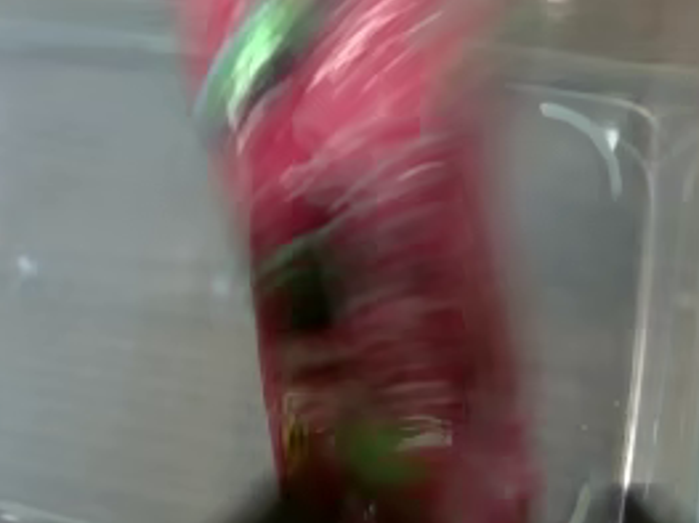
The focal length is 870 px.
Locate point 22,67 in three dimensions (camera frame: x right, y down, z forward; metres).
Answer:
(-0.122, -0.074, 0.342)

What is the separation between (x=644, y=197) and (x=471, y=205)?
5.6 cm

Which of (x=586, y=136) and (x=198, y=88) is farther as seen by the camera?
(x=198, y=88)

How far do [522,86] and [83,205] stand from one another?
16.1 centimetres

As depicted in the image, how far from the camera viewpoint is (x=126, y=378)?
0.302 m

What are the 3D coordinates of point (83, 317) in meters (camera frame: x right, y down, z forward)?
(-0.089, 0.019, 0.311)

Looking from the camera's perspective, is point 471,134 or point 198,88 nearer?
point 471,134

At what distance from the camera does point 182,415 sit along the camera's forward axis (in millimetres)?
293

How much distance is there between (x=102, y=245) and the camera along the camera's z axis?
1.035 ft

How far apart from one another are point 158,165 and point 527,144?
0.131 m

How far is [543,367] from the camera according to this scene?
0.871 feet

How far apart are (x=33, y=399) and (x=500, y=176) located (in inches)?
6.85

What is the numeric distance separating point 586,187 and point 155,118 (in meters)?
0.156

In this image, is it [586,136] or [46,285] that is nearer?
[586,136]

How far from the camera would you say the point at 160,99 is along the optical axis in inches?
12.71

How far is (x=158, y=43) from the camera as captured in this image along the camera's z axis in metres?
0.327

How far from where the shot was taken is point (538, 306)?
10.63 inches

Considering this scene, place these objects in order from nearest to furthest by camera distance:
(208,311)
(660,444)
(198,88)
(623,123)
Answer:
(660,444) < (623,123) < (208,311) < (198,88)

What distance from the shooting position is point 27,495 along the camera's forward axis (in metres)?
0.301

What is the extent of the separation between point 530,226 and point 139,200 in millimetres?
138

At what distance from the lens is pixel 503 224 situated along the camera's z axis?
27.9 cm

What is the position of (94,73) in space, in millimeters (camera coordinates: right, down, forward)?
(-94, -71, 333)

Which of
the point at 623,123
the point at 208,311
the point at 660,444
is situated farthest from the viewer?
the point at 208,311
